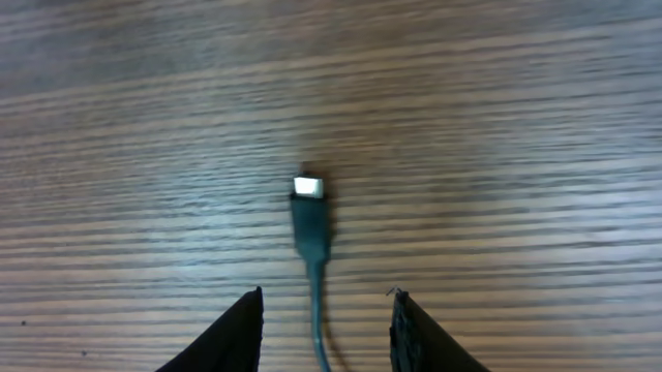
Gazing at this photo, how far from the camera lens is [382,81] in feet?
0.288

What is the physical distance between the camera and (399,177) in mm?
101

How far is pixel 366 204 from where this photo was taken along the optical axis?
10.7 cm

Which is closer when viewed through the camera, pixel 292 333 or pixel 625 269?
pixel 625 269

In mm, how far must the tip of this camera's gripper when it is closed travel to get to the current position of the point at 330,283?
31

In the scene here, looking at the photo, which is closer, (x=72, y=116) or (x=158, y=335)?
(x=72, y=116)

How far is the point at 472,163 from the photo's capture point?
0.318 feet

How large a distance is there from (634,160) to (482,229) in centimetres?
4.4

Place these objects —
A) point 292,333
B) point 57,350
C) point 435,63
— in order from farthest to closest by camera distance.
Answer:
point 57,350 > point 292,333 > point 435,63

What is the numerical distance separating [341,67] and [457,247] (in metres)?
0.070

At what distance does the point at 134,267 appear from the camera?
0.432 feet

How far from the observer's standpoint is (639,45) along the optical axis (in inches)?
3.08

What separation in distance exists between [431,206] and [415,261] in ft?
0.077

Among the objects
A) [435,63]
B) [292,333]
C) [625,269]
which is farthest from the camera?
[292,333]

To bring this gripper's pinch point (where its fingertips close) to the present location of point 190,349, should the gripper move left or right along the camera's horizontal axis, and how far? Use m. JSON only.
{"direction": "left", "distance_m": 0.025}

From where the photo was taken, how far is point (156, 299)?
0.460 feet

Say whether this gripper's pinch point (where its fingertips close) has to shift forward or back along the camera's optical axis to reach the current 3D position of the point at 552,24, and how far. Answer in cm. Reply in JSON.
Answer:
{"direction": "back", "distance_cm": 1.7}

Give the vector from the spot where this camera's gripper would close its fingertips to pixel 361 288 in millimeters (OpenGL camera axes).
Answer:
(13, -4, -31)

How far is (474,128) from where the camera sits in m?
0.092

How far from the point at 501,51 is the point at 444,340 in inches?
2.69

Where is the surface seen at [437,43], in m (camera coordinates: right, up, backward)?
(0.027, 0.035, -0.082)

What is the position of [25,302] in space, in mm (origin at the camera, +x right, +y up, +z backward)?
(-136, -53, -150)

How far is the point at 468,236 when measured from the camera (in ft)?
0.359

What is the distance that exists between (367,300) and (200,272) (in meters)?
0.065

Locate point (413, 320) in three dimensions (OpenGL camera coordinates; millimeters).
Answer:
(19, -30, -74)

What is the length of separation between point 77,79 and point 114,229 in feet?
0.180

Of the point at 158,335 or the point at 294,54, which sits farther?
the point at 158,335
